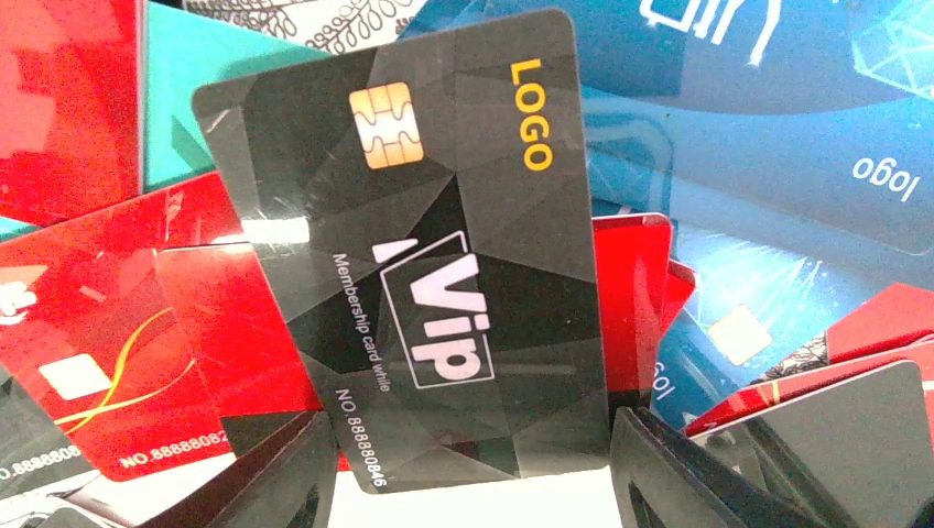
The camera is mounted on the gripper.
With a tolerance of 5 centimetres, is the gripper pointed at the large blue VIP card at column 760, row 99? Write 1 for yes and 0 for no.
0
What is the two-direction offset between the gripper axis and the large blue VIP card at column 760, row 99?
0.04 metres right and 0.06 metres up.
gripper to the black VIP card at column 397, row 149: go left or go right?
Left.
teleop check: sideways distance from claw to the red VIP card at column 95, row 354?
0.07 metres left.
